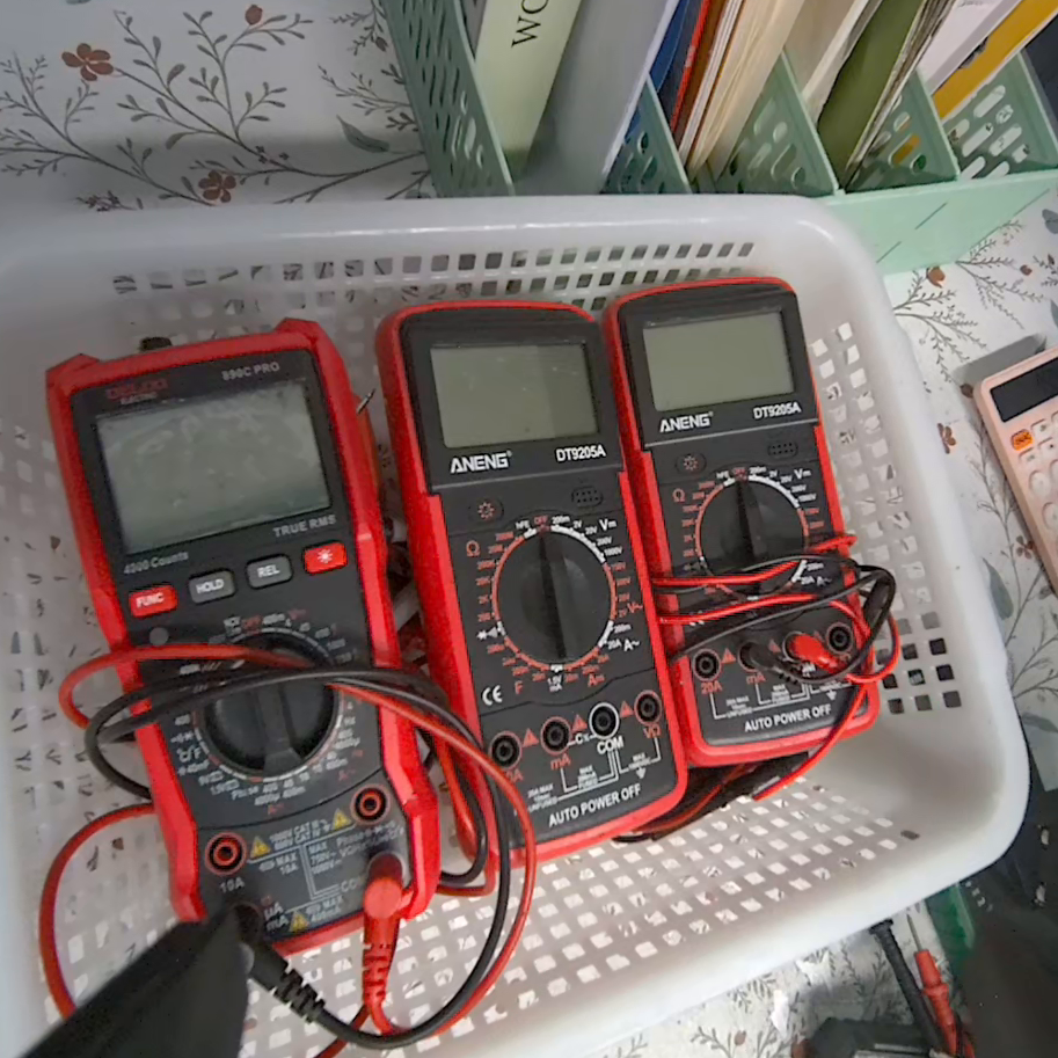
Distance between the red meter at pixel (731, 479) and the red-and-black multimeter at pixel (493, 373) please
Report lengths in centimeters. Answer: Approximately 10.6 cm.
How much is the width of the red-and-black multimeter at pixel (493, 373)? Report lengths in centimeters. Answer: The red-and-black multimeter at pixel (493, 373): about 8.3 cm.
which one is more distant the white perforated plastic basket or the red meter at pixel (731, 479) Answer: The red meter, I'd say.
